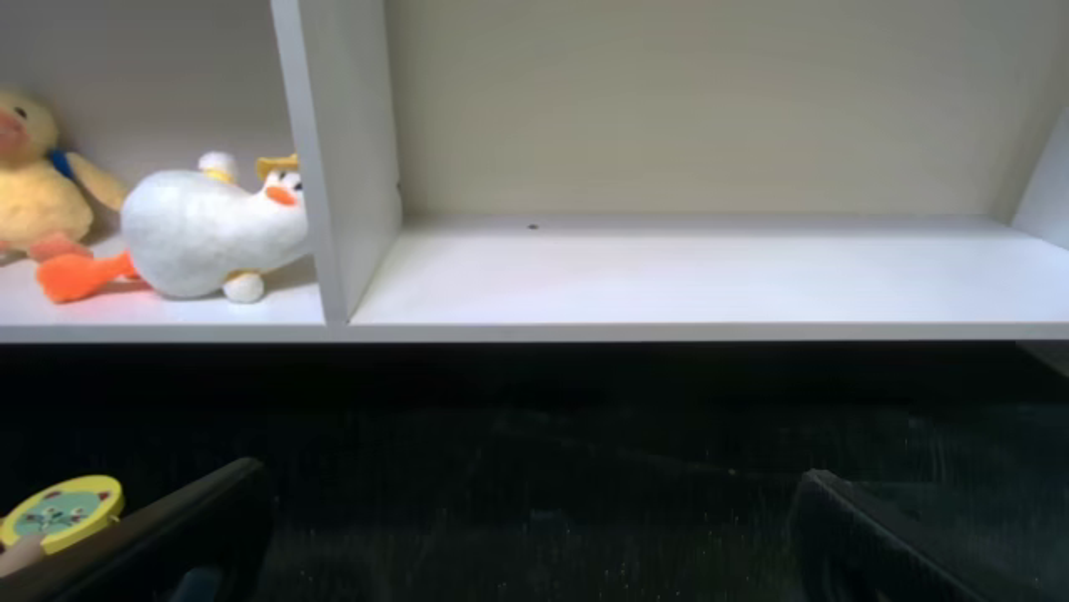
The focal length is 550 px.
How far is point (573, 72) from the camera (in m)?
0.43
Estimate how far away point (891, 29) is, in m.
0.42
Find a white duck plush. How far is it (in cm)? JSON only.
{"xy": [212, 234], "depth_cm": 31.4}
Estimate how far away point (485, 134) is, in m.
0.46
